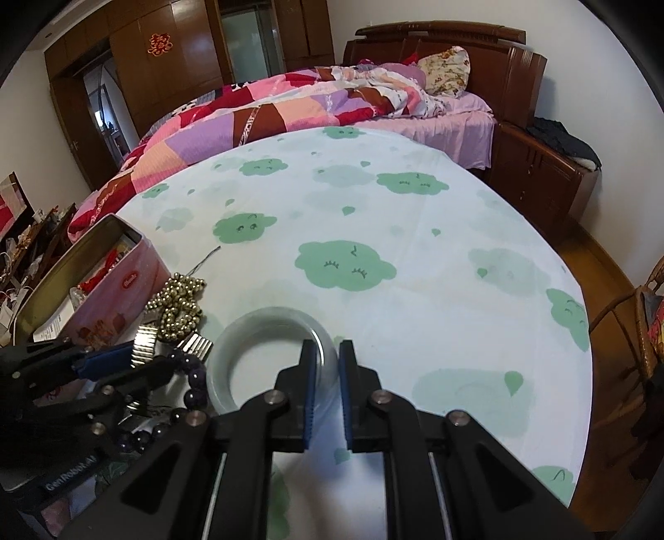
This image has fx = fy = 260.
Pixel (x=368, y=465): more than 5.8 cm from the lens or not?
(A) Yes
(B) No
A
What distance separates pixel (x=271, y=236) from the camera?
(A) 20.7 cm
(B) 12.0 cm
A
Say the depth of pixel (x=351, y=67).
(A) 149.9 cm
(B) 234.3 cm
A
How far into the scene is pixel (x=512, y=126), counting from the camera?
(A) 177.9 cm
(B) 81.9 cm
B
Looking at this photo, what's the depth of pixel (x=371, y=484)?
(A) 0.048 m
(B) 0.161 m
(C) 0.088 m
C
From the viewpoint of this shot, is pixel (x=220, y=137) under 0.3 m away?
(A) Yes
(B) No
B
